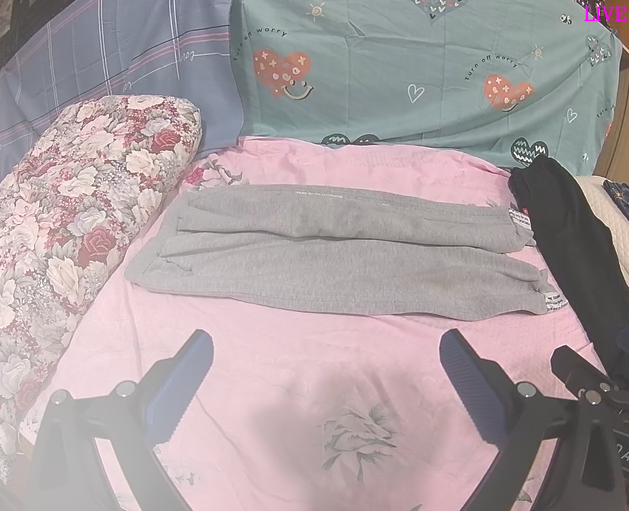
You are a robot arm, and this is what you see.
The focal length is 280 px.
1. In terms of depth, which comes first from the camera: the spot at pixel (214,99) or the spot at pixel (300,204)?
The spot at pixel (300,204) is the nearer one.
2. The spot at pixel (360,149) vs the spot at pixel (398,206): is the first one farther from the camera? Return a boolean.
True
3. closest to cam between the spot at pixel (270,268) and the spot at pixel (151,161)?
The nearer one is the spot at pixel (270,268).
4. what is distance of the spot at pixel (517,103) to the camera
Approximately 49.8cm.
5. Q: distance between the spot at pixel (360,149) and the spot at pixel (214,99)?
The distance is about 38.8cm.
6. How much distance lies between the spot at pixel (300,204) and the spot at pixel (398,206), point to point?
That's roughly 17.9cm.
